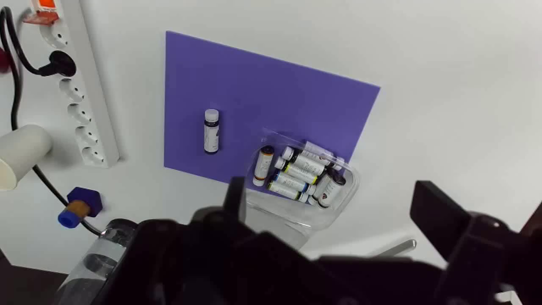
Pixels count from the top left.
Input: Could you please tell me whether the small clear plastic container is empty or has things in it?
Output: The clear container has several small vials in it.
Input: Depth of the power strip near (87, 93) from the viewer, in cm? Leave out the unit.
Output: 49.1
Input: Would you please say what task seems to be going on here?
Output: Sorting small vials into a container
Input: Straight-line distance, the purple mat near (262, 89) to the point at (163, 90), in cm? Leave out the unit.
Output: 16.6
Input: Give the range difference of the point at (103, 189) relative to the point at (163, 90). In cm, please. Leave out the unit.
Output: 15.1
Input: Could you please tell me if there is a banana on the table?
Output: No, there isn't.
